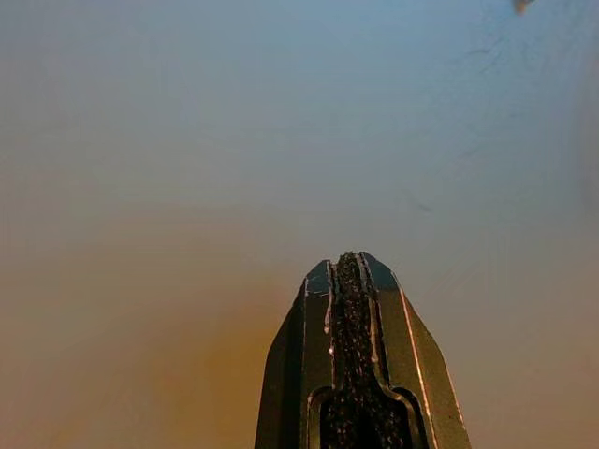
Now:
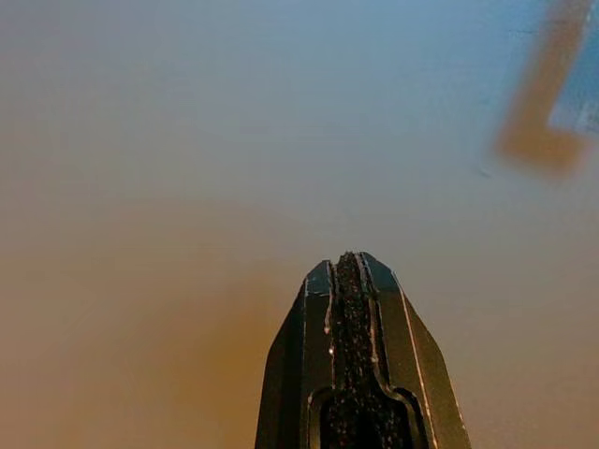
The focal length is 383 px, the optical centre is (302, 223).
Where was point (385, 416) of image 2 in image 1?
on the gripper
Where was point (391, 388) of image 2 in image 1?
on the gripper
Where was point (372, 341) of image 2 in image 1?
on the gripper
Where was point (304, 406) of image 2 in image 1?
on the gripper
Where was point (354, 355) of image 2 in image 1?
on the gripper
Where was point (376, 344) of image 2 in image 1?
on the gripper
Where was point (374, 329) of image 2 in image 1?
on the gripper
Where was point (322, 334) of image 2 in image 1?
on the gripper
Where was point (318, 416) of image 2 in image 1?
on the gripper
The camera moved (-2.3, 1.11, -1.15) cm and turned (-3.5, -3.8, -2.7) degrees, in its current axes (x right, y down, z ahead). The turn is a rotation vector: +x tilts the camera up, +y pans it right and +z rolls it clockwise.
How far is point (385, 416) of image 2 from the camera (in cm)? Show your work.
Same point in image 1: it moves with the camera, so can't triangulate
Depth ≈ 6.2 cm
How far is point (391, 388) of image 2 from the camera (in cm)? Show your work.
Same point in image 1: it moves with the camera, so can't triangulate
Depth ≈ 6.2 cm
